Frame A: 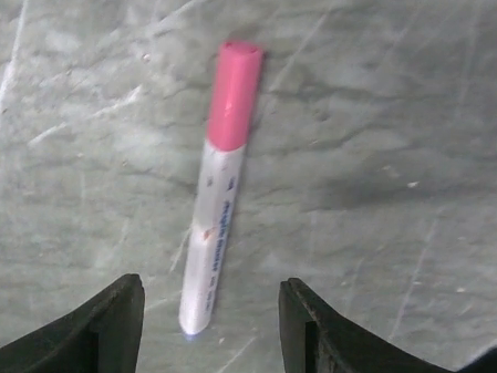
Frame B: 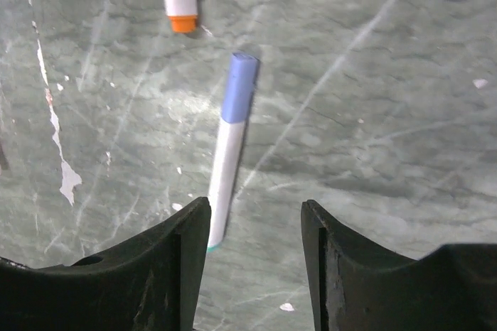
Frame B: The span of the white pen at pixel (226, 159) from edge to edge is 1.4 cm.
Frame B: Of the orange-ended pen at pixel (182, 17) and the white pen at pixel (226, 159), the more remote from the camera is the white pen.
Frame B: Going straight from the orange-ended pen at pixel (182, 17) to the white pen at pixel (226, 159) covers 7.1 cm.
